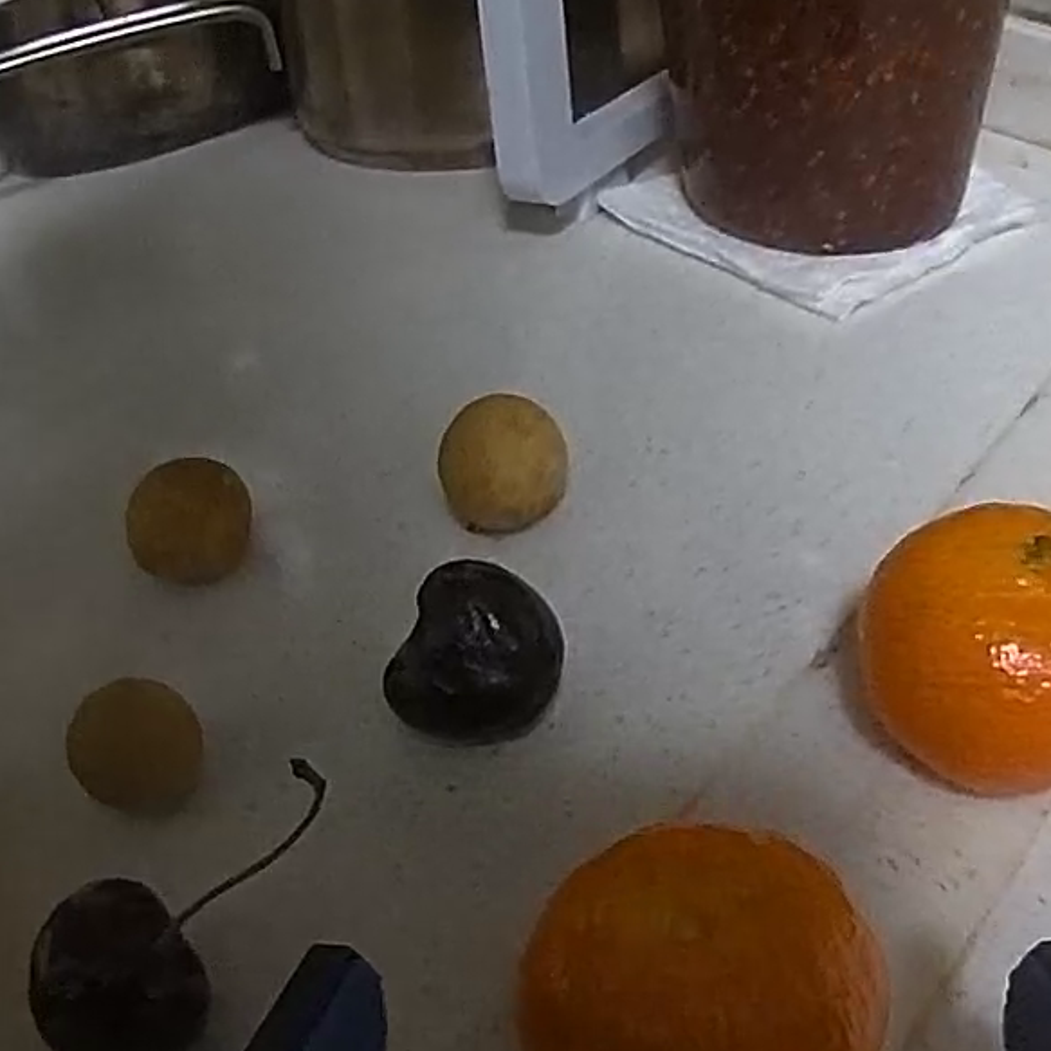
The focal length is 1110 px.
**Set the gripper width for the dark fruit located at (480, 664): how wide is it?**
26 mm wide.

